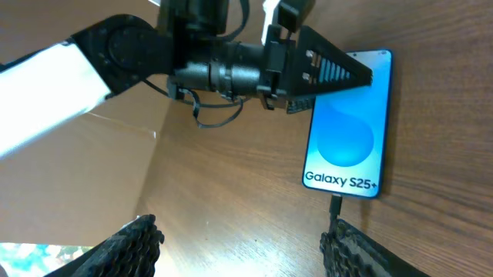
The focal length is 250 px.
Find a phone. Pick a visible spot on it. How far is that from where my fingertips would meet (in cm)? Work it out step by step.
Where the fingertips would meet: pixel (243, 229), depth: about 9.5 cm
Phone: pixel (343, 169), depth: about 26.1 cm
Ahead = object depth - fingertip depth = 26.1 - 9.5 = 16.6 cm
Right of the fingertips: about 10.4 cm
Down from the fingertips: about -0.1 cm
Straight-line distance = sqrt(ahead^2 + right^2 + down^2) = sqrt(16.6^2 + 10.4^2 + (-0.1)^2) = 19.6 cm
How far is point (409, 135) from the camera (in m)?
0.232
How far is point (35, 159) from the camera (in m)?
0.674
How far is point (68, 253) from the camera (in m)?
1.886
